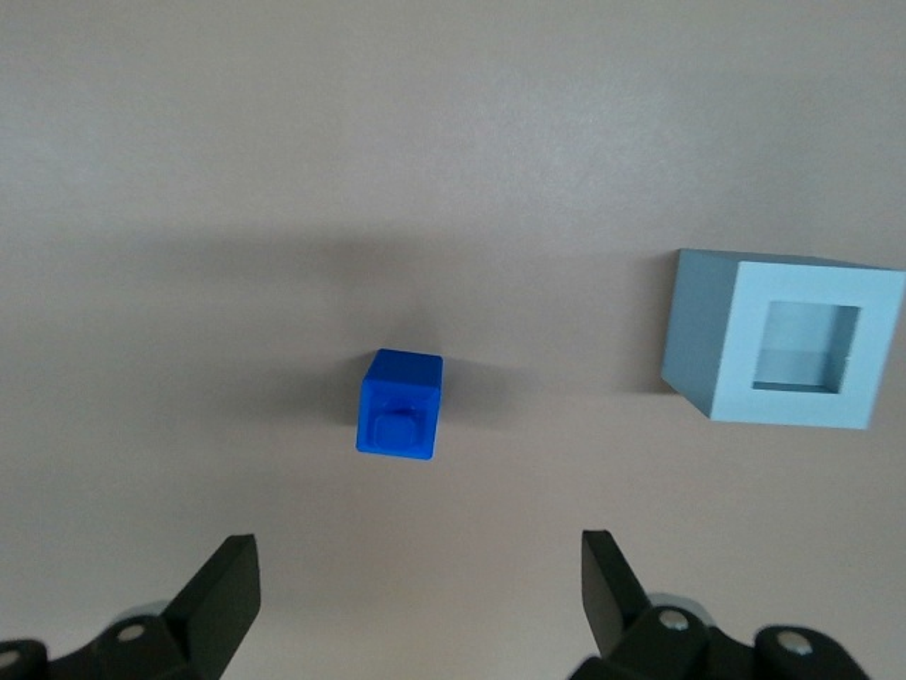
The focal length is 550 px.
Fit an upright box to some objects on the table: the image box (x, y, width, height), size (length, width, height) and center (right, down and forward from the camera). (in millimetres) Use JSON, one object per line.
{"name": "blue cube", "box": [357, 348, 86, 112], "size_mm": [47, 45, 81], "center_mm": [-31, 37, 345]}

